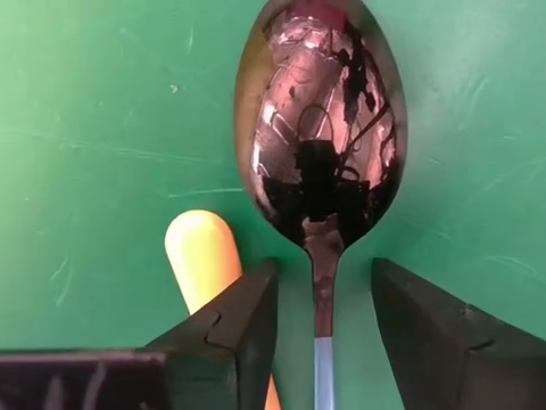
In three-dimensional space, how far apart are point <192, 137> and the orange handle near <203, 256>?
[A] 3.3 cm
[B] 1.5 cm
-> A
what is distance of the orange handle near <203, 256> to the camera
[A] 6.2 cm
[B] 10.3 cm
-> B
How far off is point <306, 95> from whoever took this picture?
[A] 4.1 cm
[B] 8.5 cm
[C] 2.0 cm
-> B
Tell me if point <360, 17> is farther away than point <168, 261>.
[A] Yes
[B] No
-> B
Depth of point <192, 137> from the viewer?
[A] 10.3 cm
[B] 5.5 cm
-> A
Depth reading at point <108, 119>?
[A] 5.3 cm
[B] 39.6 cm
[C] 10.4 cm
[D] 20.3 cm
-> C
